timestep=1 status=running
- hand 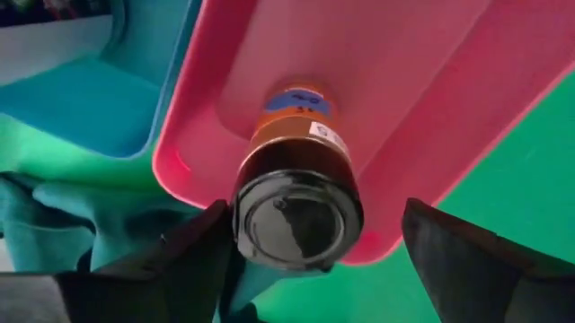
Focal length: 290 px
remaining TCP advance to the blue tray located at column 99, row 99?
About 5.1 cm
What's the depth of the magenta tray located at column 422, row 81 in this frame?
About 17.0 cm
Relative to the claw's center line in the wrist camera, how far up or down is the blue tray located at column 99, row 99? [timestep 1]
3.7 cm up
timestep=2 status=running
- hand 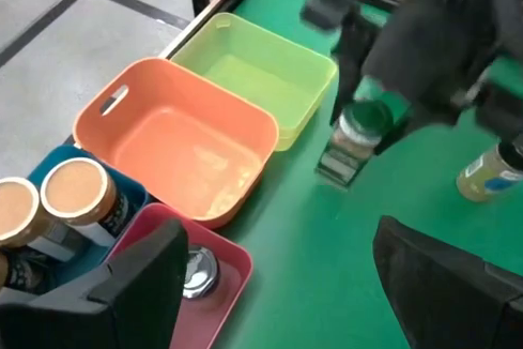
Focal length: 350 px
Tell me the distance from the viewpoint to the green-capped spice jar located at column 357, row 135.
About 29.7 cm
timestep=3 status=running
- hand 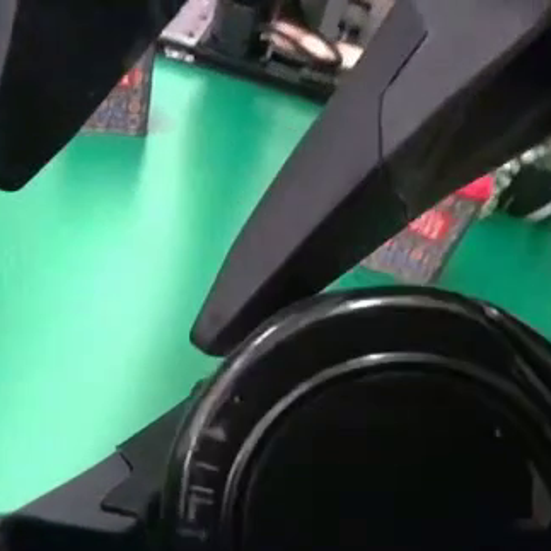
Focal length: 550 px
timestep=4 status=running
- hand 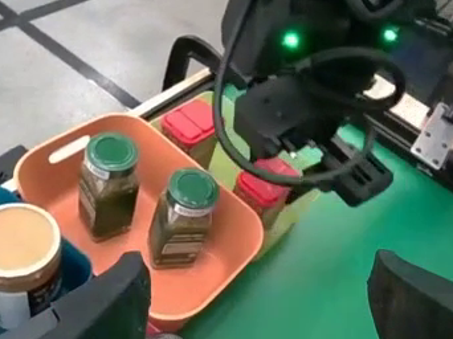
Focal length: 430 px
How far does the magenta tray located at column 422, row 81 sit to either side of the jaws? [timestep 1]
6.7 cm to the right
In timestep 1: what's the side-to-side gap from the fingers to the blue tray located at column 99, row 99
10.6 cm to the left
